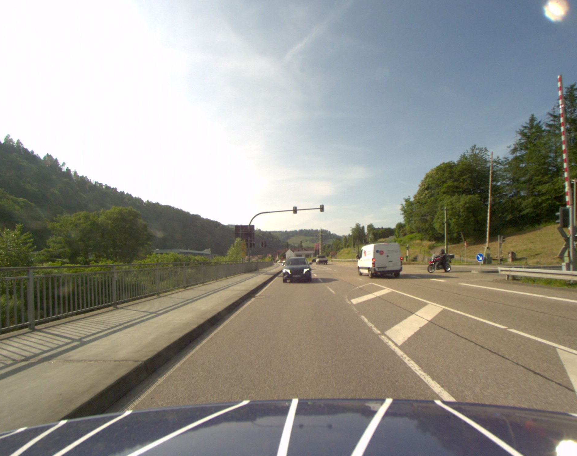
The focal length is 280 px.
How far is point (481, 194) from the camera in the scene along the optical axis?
2042 inches

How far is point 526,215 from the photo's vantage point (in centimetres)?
4724

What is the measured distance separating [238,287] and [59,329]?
29.0 feet

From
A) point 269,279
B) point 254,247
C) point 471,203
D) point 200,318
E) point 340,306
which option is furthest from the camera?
point 471,203

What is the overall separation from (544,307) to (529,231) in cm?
4463

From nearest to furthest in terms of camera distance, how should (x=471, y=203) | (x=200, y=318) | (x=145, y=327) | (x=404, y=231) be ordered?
(x=145, y=327) → (x=200, y=318) → (x=471, y=203) → (x=404, y=231)

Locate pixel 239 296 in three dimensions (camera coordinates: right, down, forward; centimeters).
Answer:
(-197, 276, 1087)

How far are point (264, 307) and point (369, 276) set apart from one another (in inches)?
502

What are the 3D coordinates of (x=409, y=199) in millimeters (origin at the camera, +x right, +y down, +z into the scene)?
(28019, -6536, 64874)

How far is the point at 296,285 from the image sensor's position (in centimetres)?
1657

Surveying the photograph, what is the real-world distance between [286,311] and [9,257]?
5049cm

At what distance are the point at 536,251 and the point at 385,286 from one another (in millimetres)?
30953

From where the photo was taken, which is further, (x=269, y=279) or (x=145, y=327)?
(x=269, y=279)

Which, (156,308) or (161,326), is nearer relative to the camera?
(161,326)

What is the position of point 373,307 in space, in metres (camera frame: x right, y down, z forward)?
(2.56, 2.41, 8.12)

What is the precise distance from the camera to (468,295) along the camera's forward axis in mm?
9544

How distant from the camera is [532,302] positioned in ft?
25.8

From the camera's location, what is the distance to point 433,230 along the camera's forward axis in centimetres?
5796

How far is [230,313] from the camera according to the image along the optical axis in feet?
27.1

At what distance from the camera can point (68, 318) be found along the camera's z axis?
6.08 meters

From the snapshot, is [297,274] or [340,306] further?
[297,274]

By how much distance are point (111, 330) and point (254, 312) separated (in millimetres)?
3852

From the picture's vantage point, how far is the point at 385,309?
7.88m
